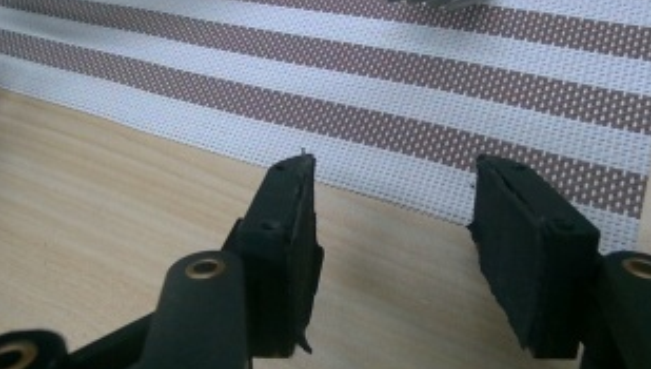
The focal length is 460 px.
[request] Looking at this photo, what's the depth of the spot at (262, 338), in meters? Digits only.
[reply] 0.075
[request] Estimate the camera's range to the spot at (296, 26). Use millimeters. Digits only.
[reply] 158
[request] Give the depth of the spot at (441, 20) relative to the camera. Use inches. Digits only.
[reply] 5.6
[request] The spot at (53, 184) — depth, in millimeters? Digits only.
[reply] 163
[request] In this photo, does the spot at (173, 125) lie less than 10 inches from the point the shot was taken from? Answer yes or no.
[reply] Yes
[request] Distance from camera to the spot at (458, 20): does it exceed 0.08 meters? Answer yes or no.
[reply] Yes
